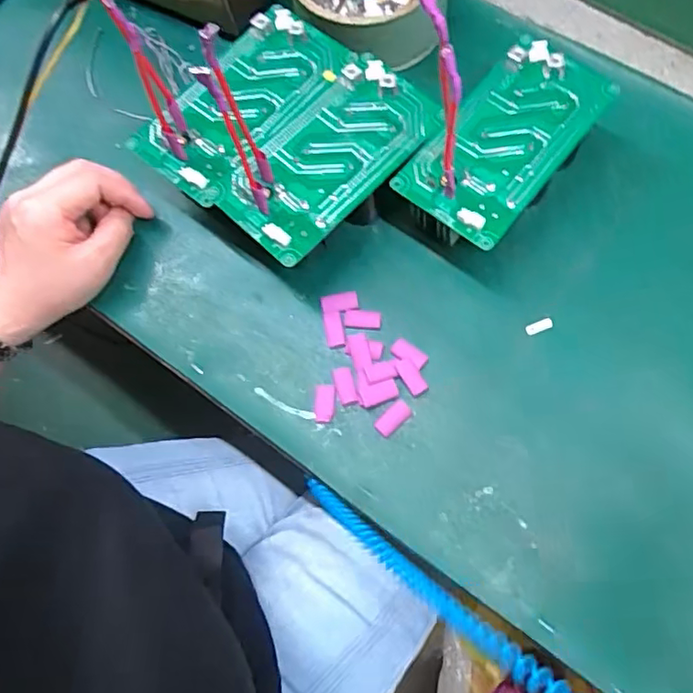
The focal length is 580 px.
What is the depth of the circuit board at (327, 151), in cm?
38.6
